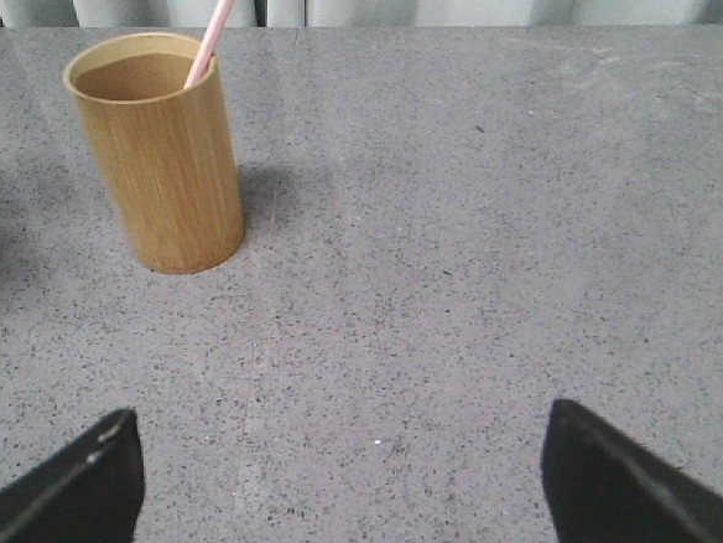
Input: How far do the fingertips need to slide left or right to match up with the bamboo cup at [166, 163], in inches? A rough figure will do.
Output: Left 4in
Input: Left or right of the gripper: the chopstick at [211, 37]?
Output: Left
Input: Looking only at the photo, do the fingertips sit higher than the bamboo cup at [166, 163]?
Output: No
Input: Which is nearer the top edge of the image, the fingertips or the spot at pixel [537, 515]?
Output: The fingertips
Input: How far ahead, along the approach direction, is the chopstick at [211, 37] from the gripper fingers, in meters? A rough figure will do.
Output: 0.26m
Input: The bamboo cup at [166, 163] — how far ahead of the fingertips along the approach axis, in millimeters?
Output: 244mm
